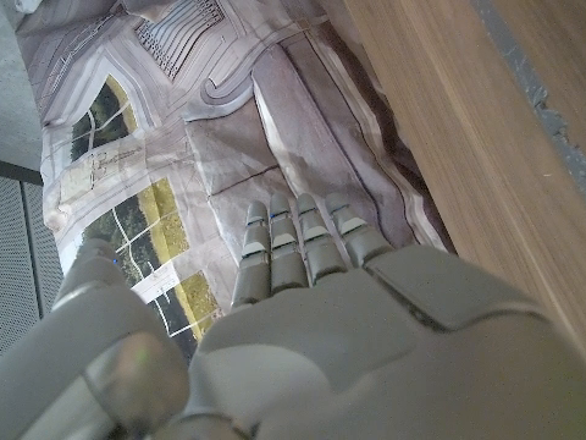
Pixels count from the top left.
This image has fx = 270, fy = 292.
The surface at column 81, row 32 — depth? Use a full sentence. The depth of the surface at column 81, row 32 is 64.8 cm.
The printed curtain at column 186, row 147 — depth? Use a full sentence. The depth of the printed curtain at column 186, row 147 is 54.5 cm.
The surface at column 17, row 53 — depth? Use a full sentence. The depth of the surface at column 17, row 53 is 81.9 cm.
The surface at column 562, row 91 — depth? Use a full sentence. The depth of the surface at column 562, row 91 is 21.6 cm.
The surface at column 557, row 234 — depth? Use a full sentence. The depth of the surface at column 557, row 234 is 26.6 cm.
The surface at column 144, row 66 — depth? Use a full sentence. The depth of the surface at column 144, row 66 is 60.9 cm.
